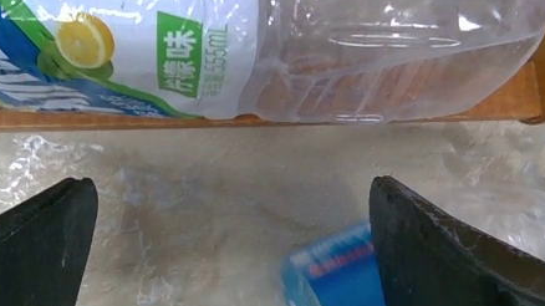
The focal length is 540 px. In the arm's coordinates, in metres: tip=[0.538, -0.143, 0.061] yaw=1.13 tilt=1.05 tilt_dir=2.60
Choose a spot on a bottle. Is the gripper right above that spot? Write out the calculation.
Bottle: at (336, 1)
Where the gripper would land: (216, 192)
Error right in the picture ≈ 0.017 m
Error up in the picture ≈ 0.038 m
Picture right, in the arm's axes = (cos(yaw), sin(yaw)) = (cos(1.13), sin(1.13)) = (0.427, 0.904)
Picture up, in the arm's axes = (-sin(yaw), cos(yaw)) = (-0.904, 0.427)
Move = error right × picture right + error up × picture up = 0.017 × (0.427, 0.904) + 0.038 × (-0.904, 0.427) = (-0.027, 0.032) m
Goal = tip + move = (0.538, -0.143) + (-0.027, 0.032) = (0.511, -0.111) m
Length of the move = √((-0.027)² + 0.032²) = 0.042 m
Lined up (within 0.02 m)? 0.042 ≥ 0.02, so no
